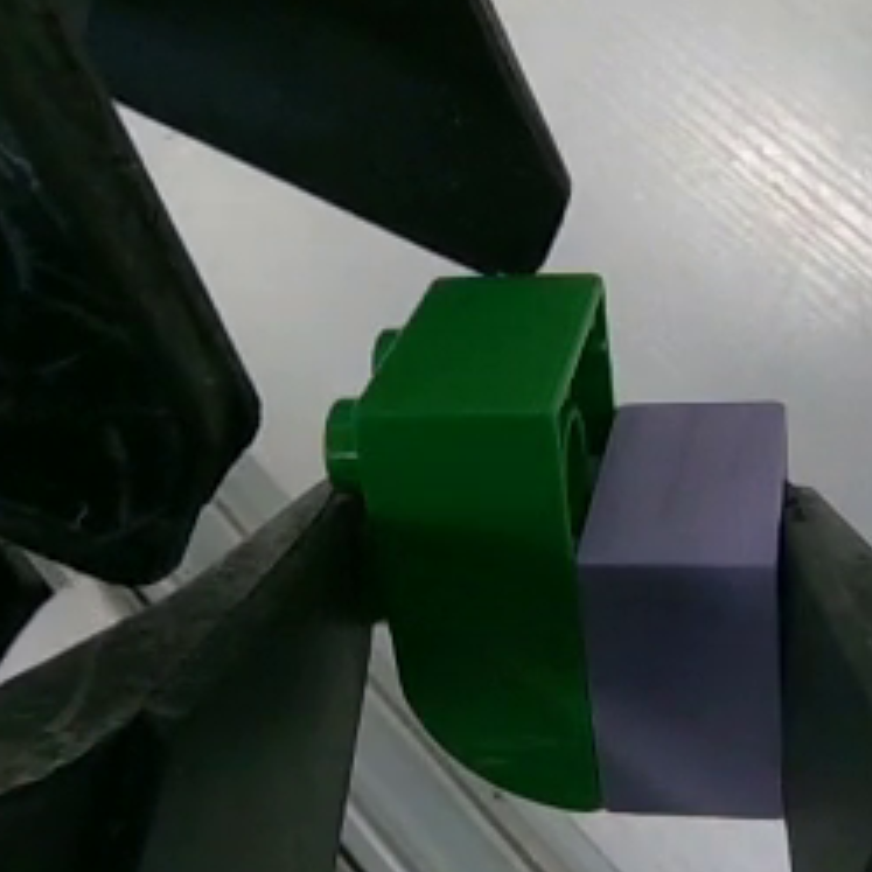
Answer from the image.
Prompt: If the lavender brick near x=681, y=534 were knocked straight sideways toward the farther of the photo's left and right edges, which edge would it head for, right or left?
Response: left

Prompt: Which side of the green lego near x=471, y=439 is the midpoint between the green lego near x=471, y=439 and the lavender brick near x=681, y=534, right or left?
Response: right

